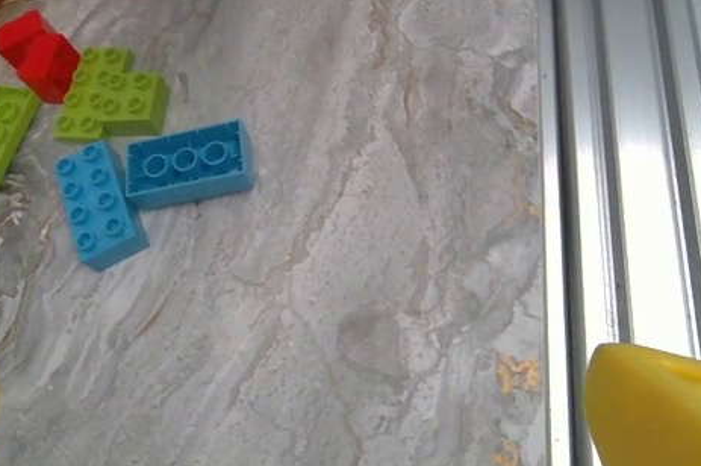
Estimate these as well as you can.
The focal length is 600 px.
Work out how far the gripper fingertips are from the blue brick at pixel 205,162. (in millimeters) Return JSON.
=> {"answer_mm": 219}
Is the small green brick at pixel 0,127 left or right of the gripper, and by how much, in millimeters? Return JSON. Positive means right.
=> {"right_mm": -175}
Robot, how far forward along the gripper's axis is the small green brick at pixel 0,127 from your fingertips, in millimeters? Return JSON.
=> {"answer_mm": 264}
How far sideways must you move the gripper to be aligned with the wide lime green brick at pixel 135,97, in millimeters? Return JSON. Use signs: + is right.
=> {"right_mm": -84}
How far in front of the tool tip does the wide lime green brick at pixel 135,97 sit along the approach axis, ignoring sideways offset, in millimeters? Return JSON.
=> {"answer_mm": 242}
